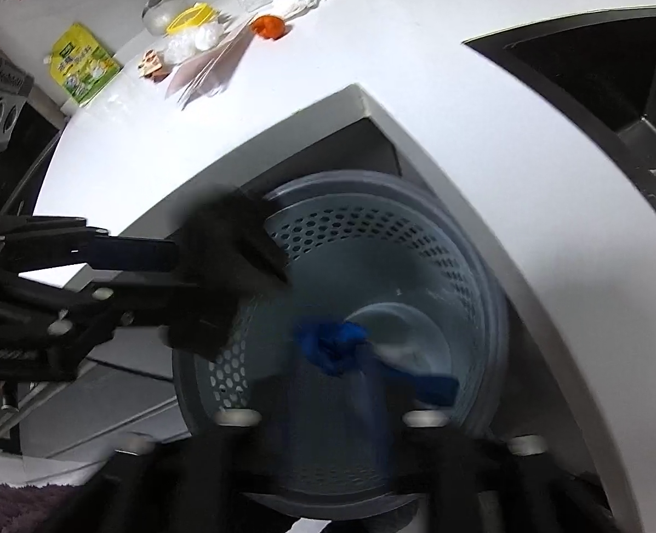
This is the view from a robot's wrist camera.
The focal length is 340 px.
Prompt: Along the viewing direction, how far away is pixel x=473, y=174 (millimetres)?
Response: About 164 mm

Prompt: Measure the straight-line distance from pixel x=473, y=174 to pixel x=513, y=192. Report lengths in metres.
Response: About 0.024 m

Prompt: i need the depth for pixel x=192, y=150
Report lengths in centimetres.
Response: About 26.0 cm

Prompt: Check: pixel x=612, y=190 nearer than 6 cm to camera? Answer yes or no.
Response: No

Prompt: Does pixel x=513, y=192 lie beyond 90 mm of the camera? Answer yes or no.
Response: Yes

